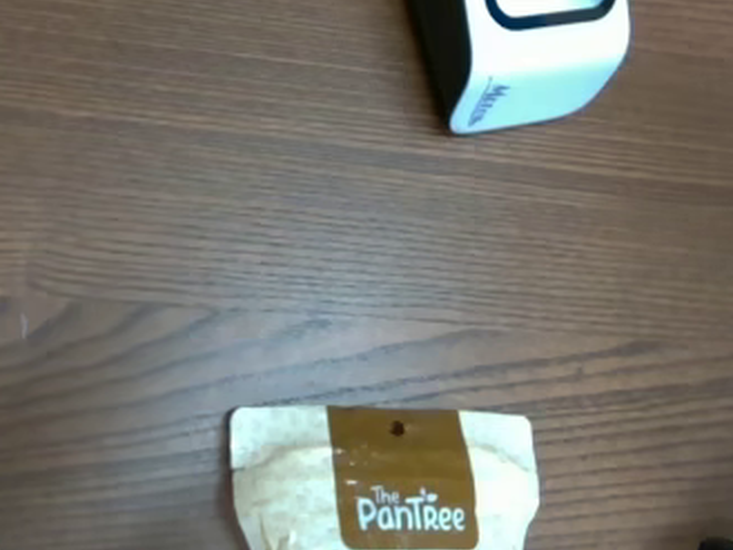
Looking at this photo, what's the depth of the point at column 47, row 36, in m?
Looks like 0.348 meters.

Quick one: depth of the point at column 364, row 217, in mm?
Depth: 373 millimeters.

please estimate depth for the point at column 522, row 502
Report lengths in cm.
Approximately 34.5 centimeters.

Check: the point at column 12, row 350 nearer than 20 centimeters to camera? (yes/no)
No.

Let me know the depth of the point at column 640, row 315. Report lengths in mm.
Approximately 406 millimeters.

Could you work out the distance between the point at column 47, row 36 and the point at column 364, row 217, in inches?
roughly 7.0 inches

